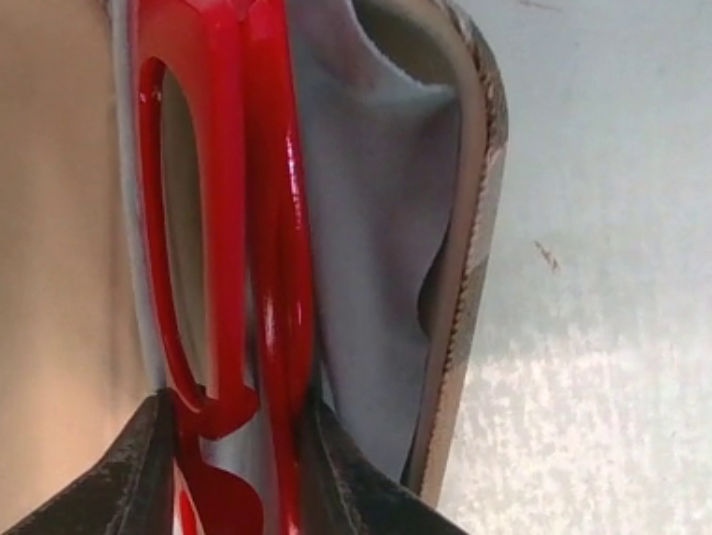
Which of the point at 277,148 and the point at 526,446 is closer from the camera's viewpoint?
the point at 277,148

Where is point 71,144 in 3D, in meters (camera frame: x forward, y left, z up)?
(0.119, 0.043, 0.019)

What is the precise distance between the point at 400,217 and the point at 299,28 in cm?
2.8

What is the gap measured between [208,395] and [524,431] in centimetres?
7.1

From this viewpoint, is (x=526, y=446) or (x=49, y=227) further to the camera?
(x=526, y=446)

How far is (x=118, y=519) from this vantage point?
86 mm

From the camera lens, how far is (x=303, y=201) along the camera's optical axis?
0.344 ft

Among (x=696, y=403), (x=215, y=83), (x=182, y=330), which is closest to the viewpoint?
(x=215, y=83)

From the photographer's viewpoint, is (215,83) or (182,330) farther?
(182,330)

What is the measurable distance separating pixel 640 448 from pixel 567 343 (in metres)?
0.027

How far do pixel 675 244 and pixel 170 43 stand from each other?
0.297 ft

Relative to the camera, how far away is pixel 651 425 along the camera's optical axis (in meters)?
0.157

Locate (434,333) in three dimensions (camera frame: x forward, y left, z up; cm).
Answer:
(11.9, -1.1, -1.0)

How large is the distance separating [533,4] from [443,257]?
0.045 m

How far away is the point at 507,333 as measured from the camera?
0.500ft

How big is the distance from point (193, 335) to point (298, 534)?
0.036 metres

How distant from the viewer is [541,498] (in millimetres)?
165

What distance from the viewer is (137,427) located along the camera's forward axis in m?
0.123

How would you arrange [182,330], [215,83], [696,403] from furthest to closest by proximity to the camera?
[696,403], [182,330], [215,83]

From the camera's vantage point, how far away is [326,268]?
0.115 meters

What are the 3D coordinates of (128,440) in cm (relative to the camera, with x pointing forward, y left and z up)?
(11.6, 3.4, -2.6)

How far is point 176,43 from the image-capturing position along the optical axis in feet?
0.324

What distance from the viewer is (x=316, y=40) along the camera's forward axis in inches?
4.17
